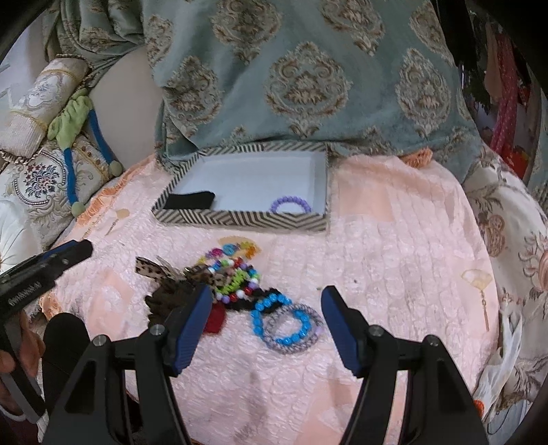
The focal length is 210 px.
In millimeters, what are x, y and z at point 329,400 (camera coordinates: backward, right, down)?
(-146, 62, 159)

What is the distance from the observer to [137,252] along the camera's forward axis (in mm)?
334

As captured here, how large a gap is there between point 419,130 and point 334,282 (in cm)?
45.7

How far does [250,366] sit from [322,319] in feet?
0.31

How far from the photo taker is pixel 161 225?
383mm

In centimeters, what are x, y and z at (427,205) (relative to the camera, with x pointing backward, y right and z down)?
(-30.4, 30.7, -5.3)

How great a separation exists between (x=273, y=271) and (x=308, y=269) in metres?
0.05

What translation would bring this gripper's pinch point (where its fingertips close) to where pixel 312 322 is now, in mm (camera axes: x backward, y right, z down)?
(-81, 51, 60)

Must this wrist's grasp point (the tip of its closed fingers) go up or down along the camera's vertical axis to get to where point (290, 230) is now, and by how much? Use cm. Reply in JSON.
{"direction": "up", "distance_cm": 4.1}

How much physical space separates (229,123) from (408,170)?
0.45m

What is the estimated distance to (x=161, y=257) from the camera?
1.048 feet

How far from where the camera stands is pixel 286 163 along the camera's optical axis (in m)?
0.45

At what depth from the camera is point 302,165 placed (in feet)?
1.41

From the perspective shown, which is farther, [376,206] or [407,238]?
[376,206]

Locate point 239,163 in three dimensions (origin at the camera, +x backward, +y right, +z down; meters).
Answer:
(-0.484, -0.062, -0.171)

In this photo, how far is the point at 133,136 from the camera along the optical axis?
0.66 meters

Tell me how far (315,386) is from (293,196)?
29.3cm

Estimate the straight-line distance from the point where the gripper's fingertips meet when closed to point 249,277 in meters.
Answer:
0.14

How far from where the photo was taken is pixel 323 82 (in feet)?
1.25

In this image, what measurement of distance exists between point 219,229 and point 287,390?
26.4cm

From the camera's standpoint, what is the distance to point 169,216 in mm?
372

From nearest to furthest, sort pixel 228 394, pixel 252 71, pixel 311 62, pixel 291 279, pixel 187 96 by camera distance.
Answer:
1. pixel 228 394
2. pixel 291 279
3. pixel 311 62
4. pixel 252 71
5. pixel 187 96

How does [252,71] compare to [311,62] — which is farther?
[252,71]

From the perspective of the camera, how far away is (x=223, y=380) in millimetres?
174

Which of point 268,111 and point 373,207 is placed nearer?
point 373,207

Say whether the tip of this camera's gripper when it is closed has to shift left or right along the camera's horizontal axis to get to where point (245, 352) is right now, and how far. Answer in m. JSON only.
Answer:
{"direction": "left", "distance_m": 0.021}

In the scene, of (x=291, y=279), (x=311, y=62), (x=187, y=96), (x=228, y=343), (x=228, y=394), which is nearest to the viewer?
(x=228, y=394)
